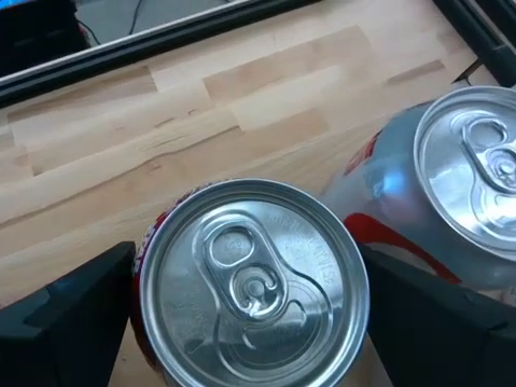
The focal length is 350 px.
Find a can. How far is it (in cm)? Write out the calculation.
Pixel: (249, 316)
Edges: (135, 283), (367, 283)
Size in the image = 367 - 135 = 232 px
Real size: about 5.8 cm
Distance from the camera = focal length * real size / size in the image = 350 * 5.8 / 232 = 8.8 cm
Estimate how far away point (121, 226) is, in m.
0.363
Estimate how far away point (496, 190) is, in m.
0.097
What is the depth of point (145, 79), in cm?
41.9
